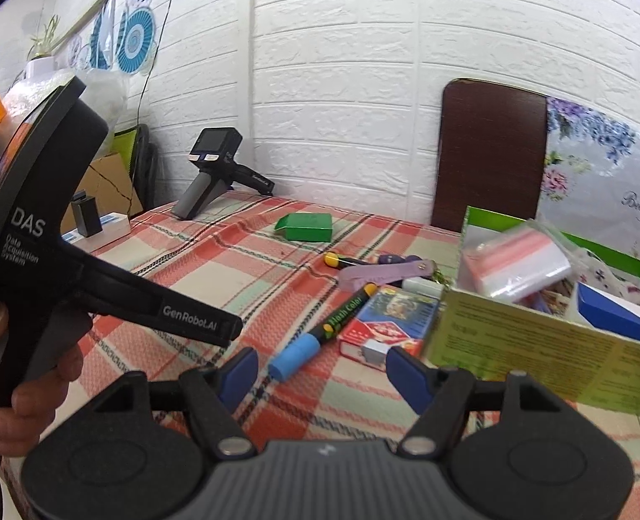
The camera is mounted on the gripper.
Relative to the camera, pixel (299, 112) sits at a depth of 536mm.
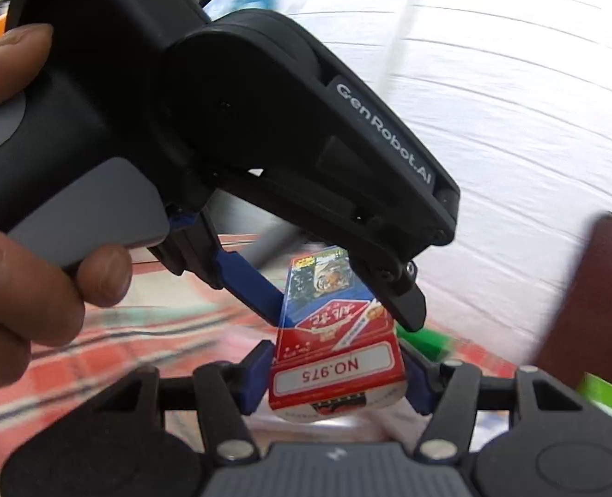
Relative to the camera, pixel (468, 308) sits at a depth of 490mm.
